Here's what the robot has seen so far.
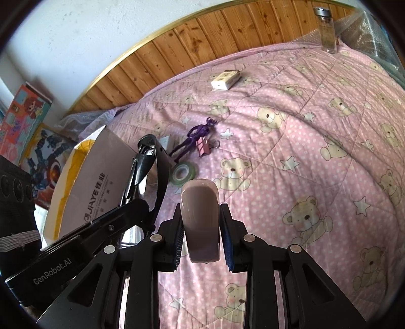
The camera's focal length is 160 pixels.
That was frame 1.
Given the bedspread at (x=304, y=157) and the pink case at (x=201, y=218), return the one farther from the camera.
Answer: The bedspread
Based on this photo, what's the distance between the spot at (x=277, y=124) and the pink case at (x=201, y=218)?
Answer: ~22.7 centimeters
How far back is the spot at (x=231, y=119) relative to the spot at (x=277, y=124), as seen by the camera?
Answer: ~6.0 centimeters
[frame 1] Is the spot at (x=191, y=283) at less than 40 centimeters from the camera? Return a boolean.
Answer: True
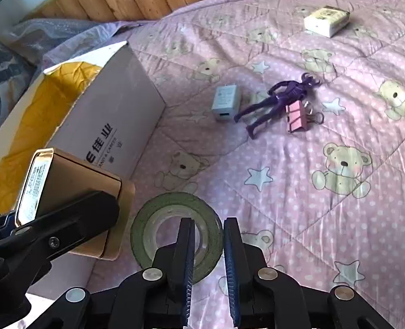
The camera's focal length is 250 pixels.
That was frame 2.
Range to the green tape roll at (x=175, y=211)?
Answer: ~13.3 centimeters
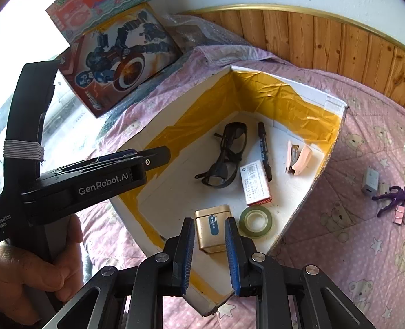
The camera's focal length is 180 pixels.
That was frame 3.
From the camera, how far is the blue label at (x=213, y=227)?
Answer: ~20.8 centimeters
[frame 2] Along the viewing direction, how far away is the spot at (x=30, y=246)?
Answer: ~7.5 centimeters
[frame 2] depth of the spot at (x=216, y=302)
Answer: ~19.7 centimeters
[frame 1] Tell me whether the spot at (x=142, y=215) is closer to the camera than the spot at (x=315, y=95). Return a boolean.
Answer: True
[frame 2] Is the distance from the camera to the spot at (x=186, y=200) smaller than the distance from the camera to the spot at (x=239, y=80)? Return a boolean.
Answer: True
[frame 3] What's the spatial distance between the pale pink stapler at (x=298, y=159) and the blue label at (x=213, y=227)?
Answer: ~17.7 centimeters
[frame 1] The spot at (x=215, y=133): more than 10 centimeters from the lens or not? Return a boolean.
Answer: True
